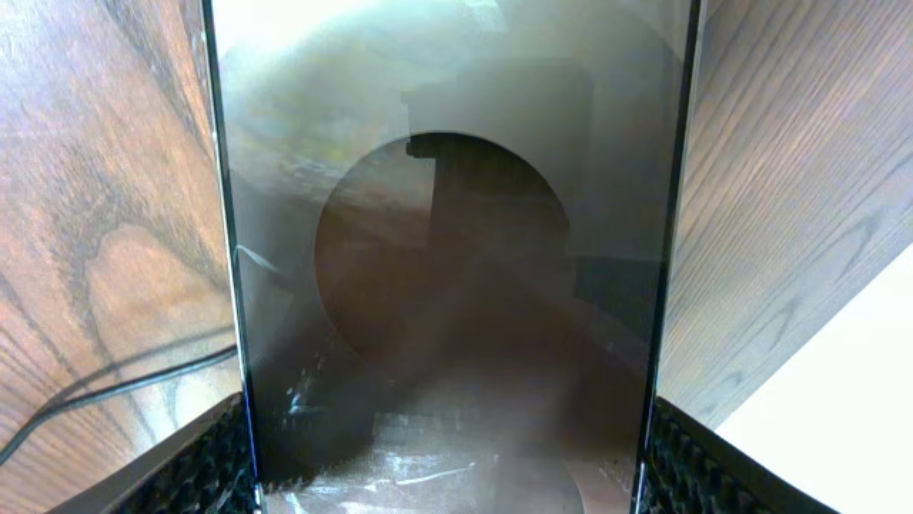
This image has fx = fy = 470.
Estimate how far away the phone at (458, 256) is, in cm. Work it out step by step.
Physical span: about 8.2 cm
Edges: (230, 256), (669, 256)
Span in pixels = 669 - 230 = 439 px
Depth = focal length * physical span / span in pixels = 470 * 8.2 / 439 = 8.8 cm
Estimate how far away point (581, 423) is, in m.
0.091
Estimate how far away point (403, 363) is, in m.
0.091
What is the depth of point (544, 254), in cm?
8.6
